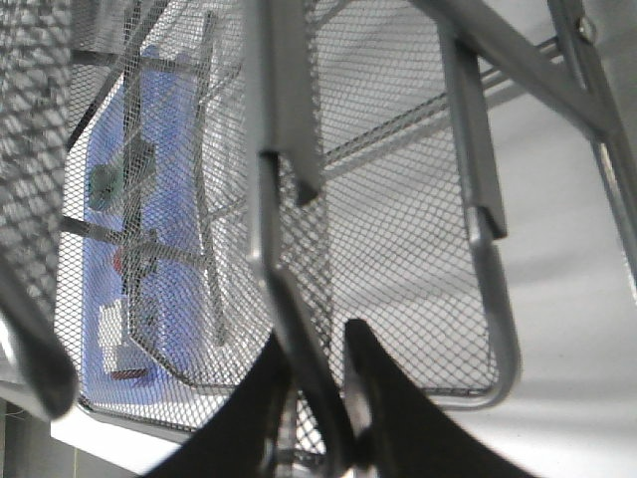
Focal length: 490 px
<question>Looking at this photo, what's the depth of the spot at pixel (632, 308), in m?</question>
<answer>I'd say 0.159 m.</answer>
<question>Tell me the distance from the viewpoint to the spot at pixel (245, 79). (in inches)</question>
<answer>It's roughly 3.4 in from the lens.</answer>
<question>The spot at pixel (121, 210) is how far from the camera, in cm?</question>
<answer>Close to 28.9 cm.</answer>
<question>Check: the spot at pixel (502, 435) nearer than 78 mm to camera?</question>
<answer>no</answer>
